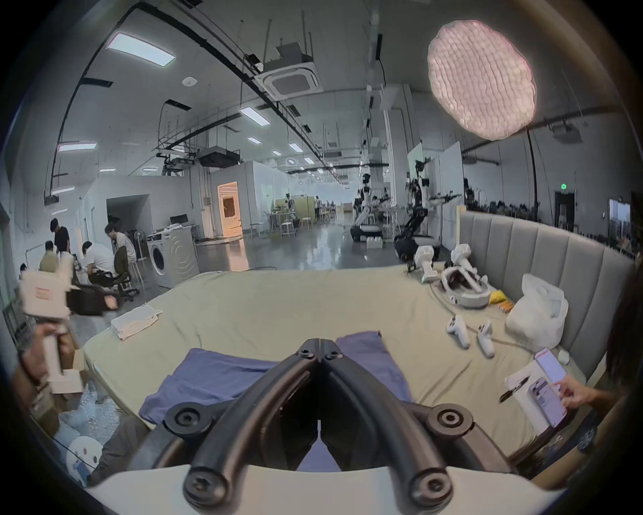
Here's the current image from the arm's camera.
Question: Looking at this photo, what's the depth of point x=234, y=127? No need to be exact.
Answer: 6.1 m.

Question: Give me the direct distance from point x=234, y=127 to point x=354, y=186. No need to be exact.
Answer: Roughly 5.6 m in a straight line.

Question: Which lies at the greater depth: point x=335, y=143 or point x=405, y=261?
Answer: Point x=335, y=143 sits farther back.

Question: distance camera point x=264, y=369
No need to be exact.
Answer: Roughly 0.5 m.

